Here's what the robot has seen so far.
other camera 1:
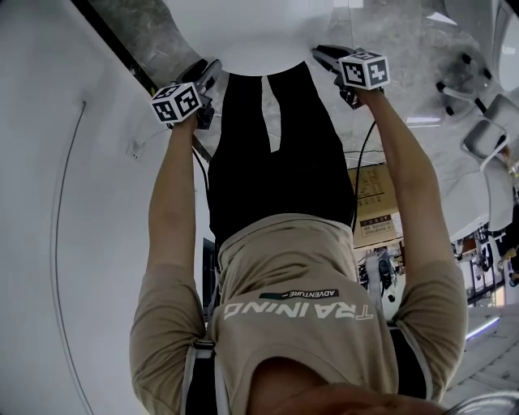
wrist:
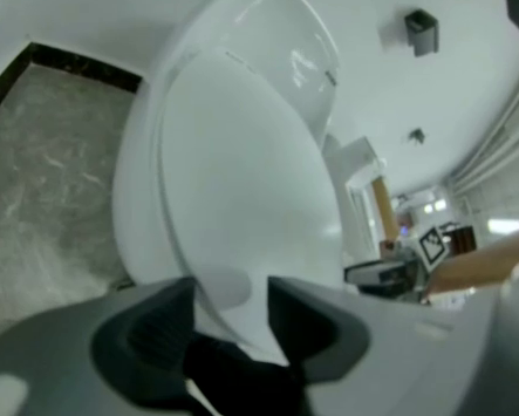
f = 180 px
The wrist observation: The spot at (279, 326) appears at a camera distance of 84 mm.
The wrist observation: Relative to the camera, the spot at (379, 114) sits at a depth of 956 mm.
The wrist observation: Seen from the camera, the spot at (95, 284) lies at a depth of 331 mm.
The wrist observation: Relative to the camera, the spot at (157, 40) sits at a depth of 372 mm.
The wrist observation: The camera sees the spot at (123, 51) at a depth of 355 mm.
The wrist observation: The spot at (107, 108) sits 430 mm from the camera.
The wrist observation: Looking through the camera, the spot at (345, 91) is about 757 mm away.
